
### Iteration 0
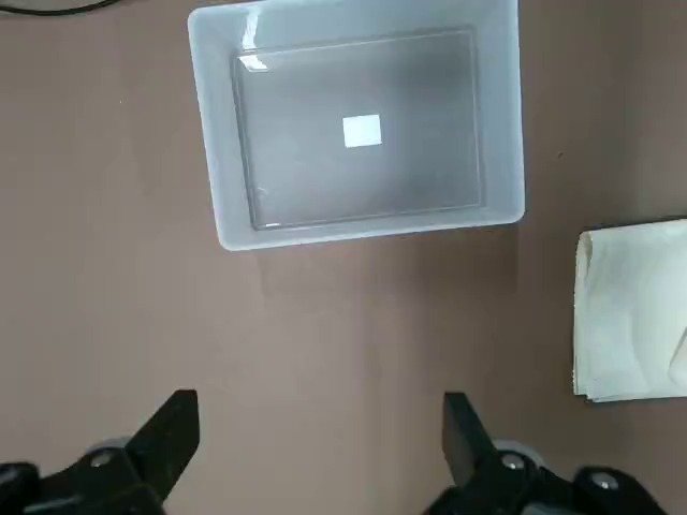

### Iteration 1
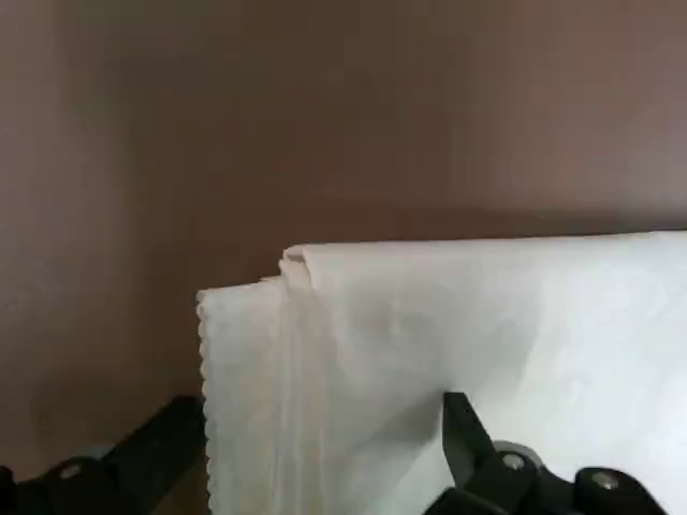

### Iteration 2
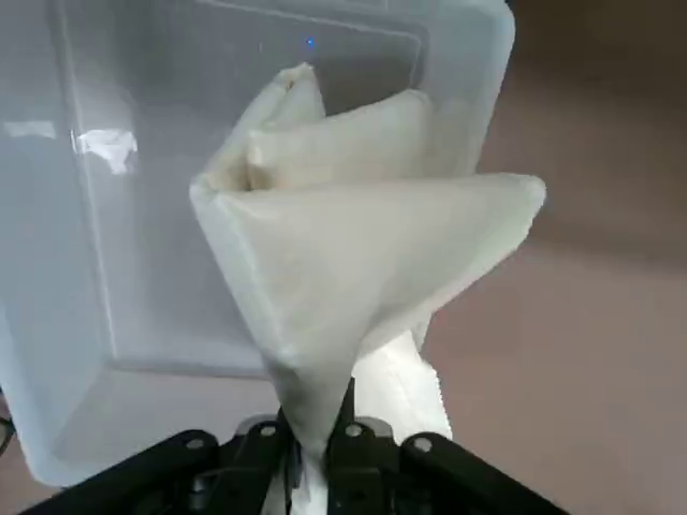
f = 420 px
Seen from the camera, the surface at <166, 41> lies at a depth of 10 inches.
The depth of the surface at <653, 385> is 16 inches.
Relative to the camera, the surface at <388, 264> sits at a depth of 5 inches.
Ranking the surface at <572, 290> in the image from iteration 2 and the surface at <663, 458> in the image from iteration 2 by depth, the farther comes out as the surface at <663, 458> in the image from iteration 2.
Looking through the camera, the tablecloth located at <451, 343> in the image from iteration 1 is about 6 inches away.
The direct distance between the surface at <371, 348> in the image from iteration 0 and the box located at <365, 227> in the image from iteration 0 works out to 7 inches.
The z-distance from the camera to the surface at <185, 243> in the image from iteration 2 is 13 inches.
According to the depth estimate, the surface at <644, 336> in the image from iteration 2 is 15 inches from the camera.
